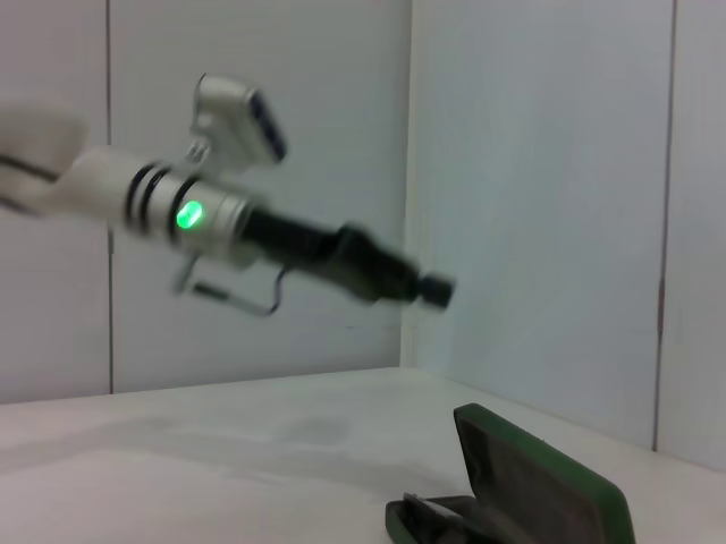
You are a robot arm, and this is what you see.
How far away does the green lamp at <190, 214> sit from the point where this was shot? Around 44.0 cm.
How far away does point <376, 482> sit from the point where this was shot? Around 54.7 cm.
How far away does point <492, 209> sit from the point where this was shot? Around 78.3 cm.
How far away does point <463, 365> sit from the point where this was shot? Around 84.8 cm.
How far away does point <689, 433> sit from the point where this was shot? Around 57.5 cm.
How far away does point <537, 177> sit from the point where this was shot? Around 71.8 cm.
